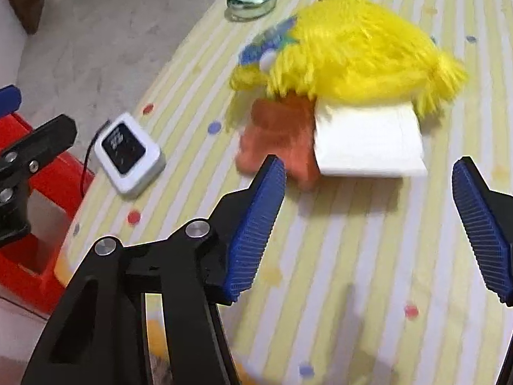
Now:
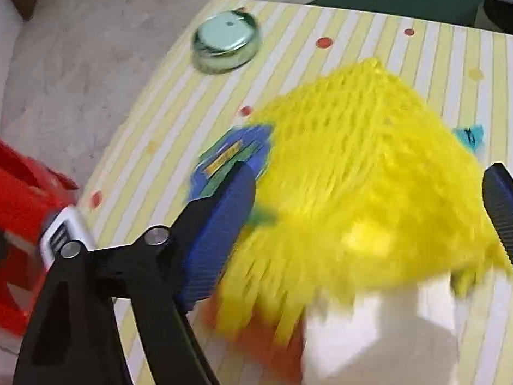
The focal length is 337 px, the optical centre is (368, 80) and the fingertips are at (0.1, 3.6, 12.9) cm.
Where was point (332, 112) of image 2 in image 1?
[330, 13]
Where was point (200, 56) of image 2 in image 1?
[233, 10]
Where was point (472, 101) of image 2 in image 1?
[428, 25]
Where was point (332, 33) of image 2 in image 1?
out of view
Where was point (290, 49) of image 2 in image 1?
[299, 4]
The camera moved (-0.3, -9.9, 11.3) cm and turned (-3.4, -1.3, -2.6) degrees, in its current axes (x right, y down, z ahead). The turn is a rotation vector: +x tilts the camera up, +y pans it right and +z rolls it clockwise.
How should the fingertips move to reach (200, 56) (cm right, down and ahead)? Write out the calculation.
Same point in image 1: (233, 10)
Lens distortion: too large to triangulate
Depth ≈ 29.1 cm
Right of the camera ≈ -15.9 cm
Down from the camera ≈ -2.2 cm
From the fingertips = (right, down, depth) − fingertips = (-15.9, -2.2, 29.1) − (0.1, 3.6, 12.9) = (-16.0, -5.8, 16.2) cm
Between the fingers? no
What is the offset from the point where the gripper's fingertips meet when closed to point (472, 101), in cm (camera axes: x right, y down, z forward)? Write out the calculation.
Same point in image 1: (428, 25)
Lens distortion: small
Corrected for the turn = (428, 25) rotated by (3.4, 1.3, 2.6) degrees = (440, 7)
Disparity in y = 7 − 101 = -94 px
Pixels from centre = 7 − 80 = -73 px
Depth = (focal length × move down − pixels from centre × move ahead) ÷ disparity = (337 × (-9.9) − (-73) × 11.3) ÷ (-94) = (-3336.3 − (-824.9)) ÷ (-94) = -2511.4 ÷ (-94) = 26.7 cm
Right of the camera ≈ 8.6 cm
Down from the camera ≈ 1.8 cm
From the fingertips = (right, down, depth) − fingertips = (8.6, 1.8, 26.7) − (0.1, 3.6, 12.9) = (8.5, -1.8, 13.8) cm
Between the fingers? no
